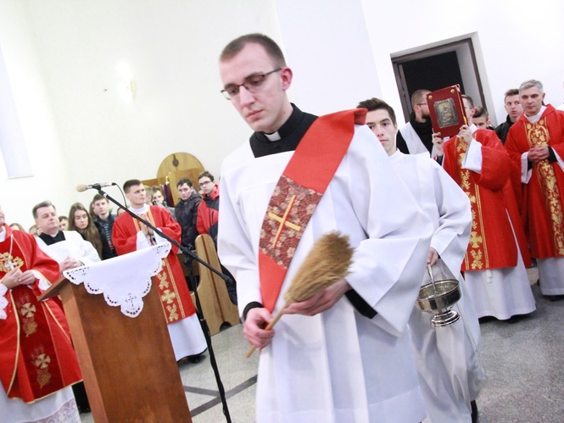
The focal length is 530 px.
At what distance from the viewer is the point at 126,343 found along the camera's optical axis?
121 inches

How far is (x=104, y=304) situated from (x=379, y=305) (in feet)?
6.88

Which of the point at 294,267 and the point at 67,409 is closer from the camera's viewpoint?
the point at 294,267

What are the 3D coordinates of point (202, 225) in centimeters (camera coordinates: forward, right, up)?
(696, -104, -18)

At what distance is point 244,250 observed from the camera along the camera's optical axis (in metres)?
1.67

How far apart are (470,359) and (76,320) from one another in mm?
2082

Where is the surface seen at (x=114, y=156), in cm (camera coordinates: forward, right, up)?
(1067, -337, 111)

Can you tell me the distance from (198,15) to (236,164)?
9.85 meters

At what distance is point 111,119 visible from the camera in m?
10.7

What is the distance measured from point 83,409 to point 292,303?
457 centimetres

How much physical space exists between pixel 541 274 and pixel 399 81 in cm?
389

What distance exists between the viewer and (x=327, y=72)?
425cm

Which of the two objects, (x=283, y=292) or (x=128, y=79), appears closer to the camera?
(x=283, y=292)

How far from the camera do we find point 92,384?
9.76 feet

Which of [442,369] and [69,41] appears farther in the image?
[69,41]

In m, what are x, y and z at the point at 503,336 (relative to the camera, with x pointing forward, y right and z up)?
(4.17, 1.72, -0.97)

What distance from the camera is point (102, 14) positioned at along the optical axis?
34.9 ft

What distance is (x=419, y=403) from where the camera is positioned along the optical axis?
4.78 ft

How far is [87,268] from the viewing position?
2.88 meters

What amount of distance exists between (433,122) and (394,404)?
3.06m

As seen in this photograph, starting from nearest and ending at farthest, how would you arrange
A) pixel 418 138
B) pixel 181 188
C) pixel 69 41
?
1. pixel 418 138
2. pixel 181 188
3. pixel 69 41

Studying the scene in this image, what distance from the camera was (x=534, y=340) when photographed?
12.9 ft

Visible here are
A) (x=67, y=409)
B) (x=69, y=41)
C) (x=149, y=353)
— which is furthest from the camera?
(x=69, y=41)
